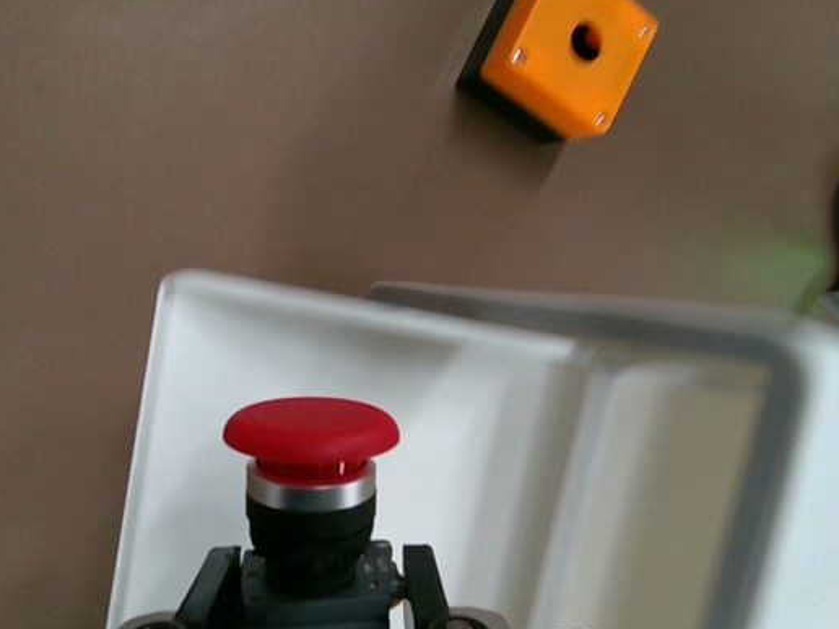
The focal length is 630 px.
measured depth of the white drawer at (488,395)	25.8cm
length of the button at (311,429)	3.7cm
